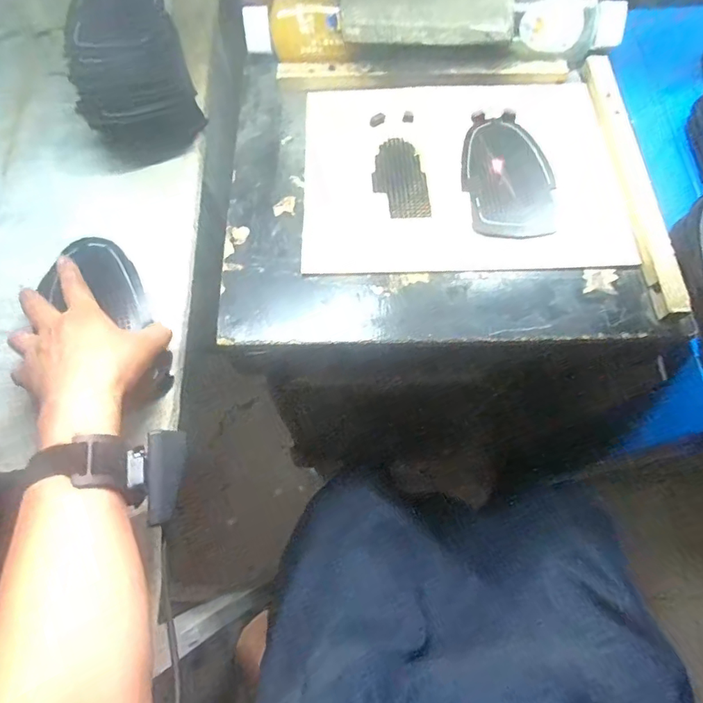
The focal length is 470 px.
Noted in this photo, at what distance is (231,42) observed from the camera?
0.600 m

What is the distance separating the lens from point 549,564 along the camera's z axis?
53.8 cm

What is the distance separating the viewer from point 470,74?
0.552 m

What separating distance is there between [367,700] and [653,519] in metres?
0.339

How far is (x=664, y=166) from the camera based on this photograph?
0.577 meters

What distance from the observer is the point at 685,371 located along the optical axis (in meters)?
0.457

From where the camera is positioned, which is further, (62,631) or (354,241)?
(354,241)

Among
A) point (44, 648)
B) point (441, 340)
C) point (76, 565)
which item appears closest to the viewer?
point (44, 648)

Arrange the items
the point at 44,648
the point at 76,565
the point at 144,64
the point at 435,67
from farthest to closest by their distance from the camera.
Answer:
the point at 435,67 > the point at 144,64 > the point at 76,565 > the point at 44,648

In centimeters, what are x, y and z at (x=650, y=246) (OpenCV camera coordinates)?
(28.9, -10.2, 45.5)

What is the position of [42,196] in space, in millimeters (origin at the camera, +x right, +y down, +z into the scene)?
(-358, -179, 545)

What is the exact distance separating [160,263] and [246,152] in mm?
158

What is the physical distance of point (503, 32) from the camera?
0.533m

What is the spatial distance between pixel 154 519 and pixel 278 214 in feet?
1.029

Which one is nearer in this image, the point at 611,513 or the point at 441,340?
the point at 441,340

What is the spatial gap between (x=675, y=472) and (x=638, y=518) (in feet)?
0.232

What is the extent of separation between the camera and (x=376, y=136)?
533 mm

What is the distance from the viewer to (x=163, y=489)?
348 mm

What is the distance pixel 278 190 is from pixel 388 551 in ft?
1.426

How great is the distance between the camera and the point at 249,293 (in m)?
0.459

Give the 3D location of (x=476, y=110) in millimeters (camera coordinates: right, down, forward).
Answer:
(144, -278, 544)

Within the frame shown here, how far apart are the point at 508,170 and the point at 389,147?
0.437ft

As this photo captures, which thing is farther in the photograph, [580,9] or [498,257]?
[580,9]
